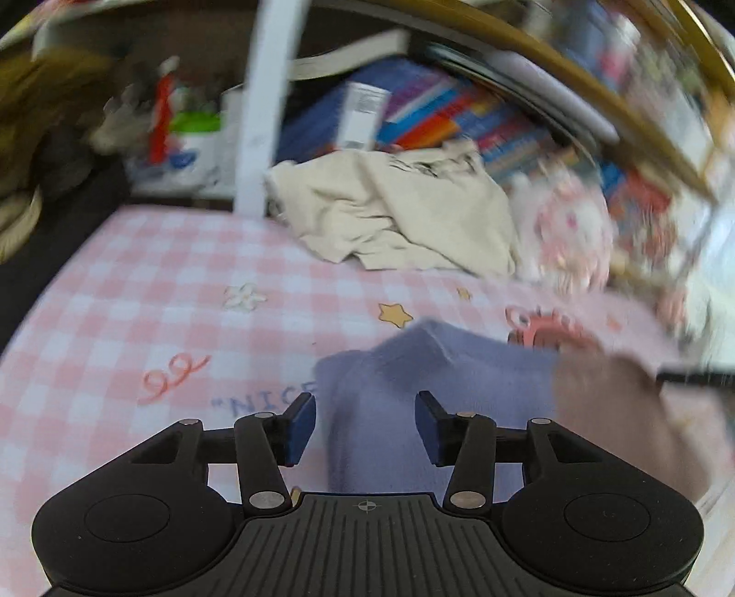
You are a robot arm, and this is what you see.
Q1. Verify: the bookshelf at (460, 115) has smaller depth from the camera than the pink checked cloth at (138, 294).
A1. no

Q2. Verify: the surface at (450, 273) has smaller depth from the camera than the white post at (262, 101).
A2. no

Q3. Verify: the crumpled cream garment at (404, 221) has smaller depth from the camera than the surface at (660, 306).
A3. yes

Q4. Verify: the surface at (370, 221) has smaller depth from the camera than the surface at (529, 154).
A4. yes

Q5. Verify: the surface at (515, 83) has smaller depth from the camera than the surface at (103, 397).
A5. no

